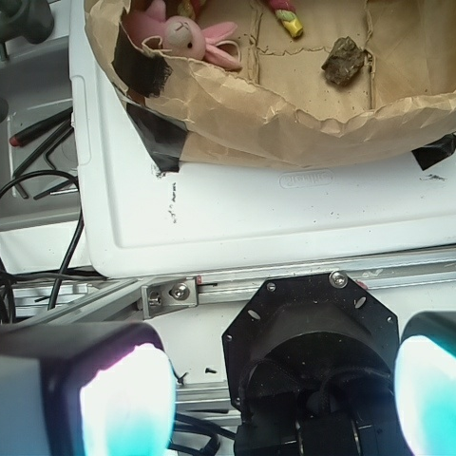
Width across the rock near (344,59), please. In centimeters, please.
2.9 centimeters.

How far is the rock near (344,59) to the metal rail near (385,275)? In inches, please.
7.4 inches.

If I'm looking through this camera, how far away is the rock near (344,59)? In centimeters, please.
25.6 centimeters.

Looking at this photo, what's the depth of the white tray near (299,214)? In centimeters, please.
27.9 centimeters.

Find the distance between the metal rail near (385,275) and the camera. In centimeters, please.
27.3 centimeters.

